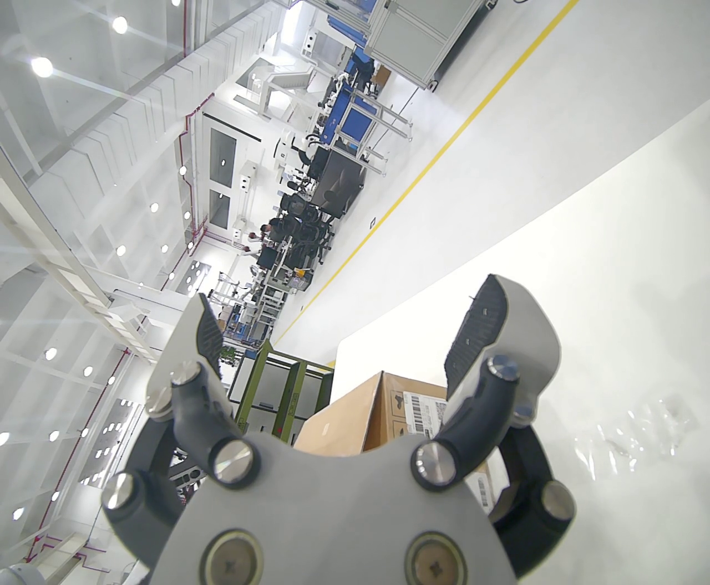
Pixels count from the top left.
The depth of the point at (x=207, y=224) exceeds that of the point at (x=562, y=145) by 4.64 meters.
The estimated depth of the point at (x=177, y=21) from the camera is 3.62 meters.
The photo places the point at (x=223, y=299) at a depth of 5.57 meters.
